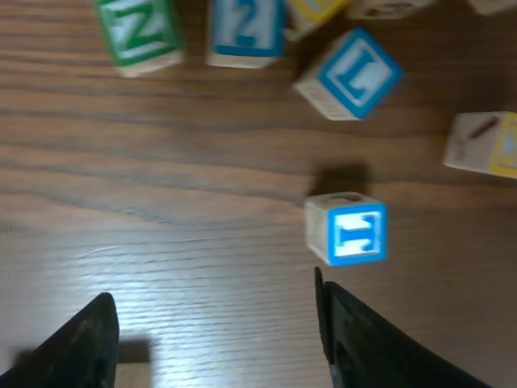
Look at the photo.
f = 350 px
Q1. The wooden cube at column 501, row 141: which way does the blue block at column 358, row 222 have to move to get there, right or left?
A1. Right.

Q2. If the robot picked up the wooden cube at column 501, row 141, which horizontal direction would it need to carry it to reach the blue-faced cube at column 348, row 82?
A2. Left.

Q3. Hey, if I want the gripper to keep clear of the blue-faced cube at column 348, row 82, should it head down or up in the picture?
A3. Down.

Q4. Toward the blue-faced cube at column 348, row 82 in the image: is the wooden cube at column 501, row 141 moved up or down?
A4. Up.

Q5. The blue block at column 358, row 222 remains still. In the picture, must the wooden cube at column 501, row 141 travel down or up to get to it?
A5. Down.

